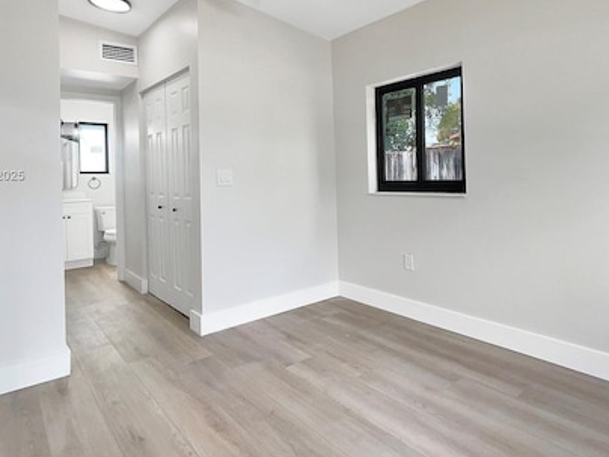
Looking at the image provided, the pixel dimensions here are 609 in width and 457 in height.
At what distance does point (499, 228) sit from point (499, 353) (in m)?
0.78

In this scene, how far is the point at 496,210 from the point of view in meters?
2.51

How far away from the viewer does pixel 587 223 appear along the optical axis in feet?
6.99

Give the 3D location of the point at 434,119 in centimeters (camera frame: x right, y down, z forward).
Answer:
(103, -87, 292)

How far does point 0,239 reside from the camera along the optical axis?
220 centimetres

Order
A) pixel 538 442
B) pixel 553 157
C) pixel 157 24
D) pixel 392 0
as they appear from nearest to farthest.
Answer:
pixel 538 442, pixel 553 157, pixel 392 0, pixel 157 24

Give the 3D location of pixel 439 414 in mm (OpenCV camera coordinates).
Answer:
(648, 859, 1971)

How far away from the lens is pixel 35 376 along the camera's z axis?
2356 mm

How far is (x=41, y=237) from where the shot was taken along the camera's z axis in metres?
2.31

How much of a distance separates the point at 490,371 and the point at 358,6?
269 centimetres

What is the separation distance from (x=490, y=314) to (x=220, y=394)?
5.83 ft

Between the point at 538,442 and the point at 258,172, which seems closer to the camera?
the point at 538,442

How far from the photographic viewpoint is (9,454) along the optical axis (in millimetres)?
1800

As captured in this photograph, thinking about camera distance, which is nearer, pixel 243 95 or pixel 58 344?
pixel 58 344

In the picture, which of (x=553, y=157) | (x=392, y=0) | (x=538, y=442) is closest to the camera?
(x=538, y=442)

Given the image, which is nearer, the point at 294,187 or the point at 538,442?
the point at 538,442

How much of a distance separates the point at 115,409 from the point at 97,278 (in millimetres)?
3111

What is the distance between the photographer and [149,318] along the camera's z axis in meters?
3.34

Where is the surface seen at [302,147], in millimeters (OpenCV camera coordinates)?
(-17, -759, 3405)

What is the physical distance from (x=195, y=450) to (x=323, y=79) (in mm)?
2974

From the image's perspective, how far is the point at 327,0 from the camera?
2771 mm

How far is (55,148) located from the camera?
2.30 metres

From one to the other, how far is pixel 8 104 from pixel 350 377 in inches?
97.0
